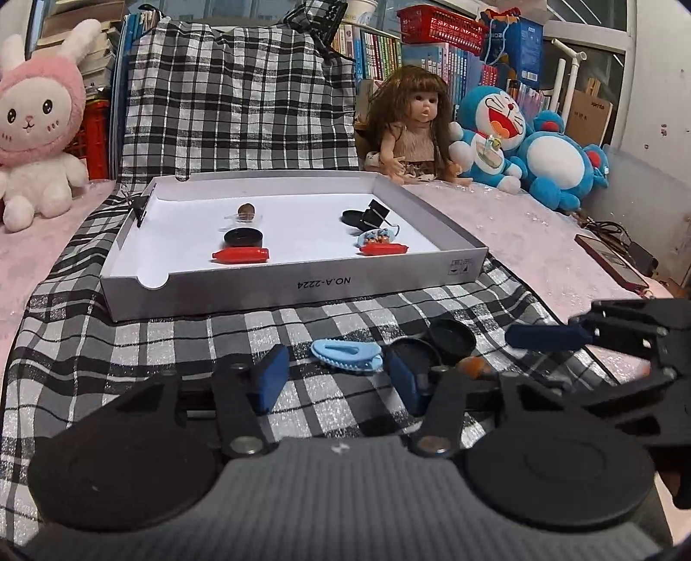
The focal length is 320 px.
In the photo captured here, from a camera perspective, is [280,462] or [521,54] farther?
[521,54]

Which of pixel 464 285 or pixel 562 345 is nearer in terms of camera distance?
pixel 562 345

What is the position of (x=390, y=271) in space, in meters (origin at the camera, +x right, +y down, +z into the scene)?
(0.035, -0.002, 0.231)

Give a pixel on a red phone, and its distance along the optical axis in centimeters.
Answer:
(613, 261), 38.7 centimeters

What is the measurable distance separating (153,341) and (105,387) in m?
0.05

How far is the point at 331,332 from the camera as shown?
0.20 m

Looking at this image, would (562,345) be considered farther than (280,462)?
Yes

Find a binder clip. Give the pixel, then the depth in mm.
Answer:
[140, 206], 251 mm

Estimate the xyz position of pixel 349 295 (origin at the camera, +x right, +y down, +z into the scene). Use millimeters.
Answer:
(5, 15, 229)

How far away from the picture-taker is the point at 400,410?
0.15 metres

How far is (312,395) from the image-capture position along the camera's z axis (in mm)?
157

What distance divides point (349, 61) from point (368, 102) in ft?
0.31

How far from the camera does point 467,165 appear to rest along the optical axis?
0.57 meters

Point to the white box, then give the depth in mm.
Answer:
(298, 283), 207 mm

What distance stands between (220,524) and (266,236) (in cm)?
27.4

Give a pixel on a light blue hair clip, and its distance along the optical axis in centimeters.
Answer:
[347, 354], 17.2 centimeters

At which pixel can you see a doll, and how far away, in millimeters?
(414,124), 530 millimeters

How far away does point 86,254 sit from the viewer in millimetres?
210

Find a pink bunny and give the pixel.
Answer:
[34,129]

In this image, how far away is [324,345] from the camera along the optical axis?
17.7 centimetres

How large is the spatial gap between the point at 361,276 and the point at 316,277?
0.03 meters

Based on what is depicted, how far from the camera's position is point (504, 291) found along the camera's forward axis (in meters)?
0.28

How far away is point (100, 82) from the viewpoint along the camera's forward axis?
318 millimetres
